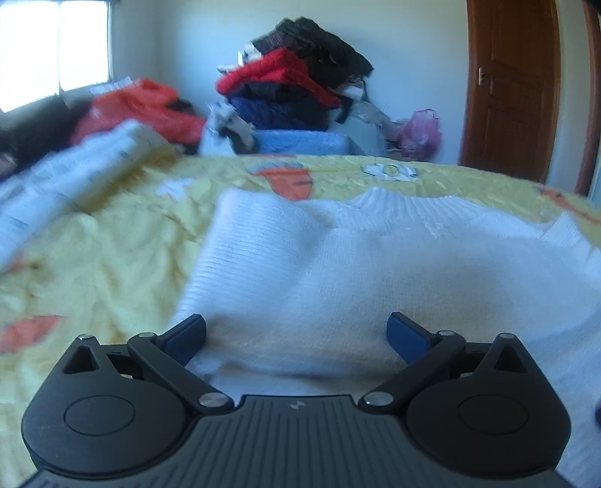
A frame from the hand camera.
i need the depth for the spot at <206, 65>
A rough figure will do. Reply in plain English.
Relative to the camera, the spot at <206, 65> sits at a depth of 1.9 m.
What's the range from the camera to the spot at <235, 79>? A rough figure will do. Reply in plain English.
The camera is separated from the spot at <235, 79> by 1.4 m.
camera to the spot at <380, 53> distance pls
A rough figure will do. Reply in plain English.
The spot at <380, 53> sits 1.6 m from the camera.
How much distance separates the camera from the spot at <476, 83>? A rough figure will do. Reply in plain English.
The camera is separated from the spot at <476, 83> by 1.5 m.
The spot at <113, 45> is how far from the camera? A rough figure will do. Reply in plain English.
From the viewpoint of this photo, the spot at <113, 45> is 1.4 m away.
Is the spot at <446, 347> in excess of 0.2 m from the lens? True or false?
False.
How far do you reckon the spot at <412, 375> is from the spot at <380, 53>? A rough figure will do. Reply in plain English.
distance from the spot at <412, 375> to the spot at <380, 53> is roughly 2.2 m
